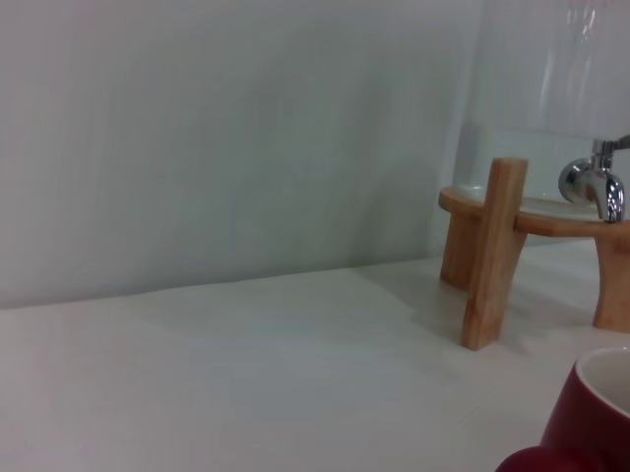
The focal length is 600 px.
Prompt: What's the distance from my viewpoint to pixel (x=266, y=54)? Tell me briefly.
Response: Around 0.488 meters.

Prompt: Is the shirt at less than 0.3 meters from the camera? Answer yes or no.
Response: This photo doesn't show any shirt.

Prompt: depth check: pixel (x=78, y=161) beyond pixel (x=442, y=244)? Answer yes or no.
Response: no

